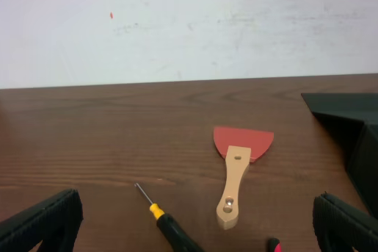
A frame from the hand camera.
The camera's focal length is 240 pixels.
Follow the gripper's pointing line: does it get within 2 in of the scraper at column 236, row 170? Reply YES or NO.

NO.

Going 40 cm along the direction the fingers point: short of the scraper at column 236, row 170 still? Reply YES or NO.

NO.

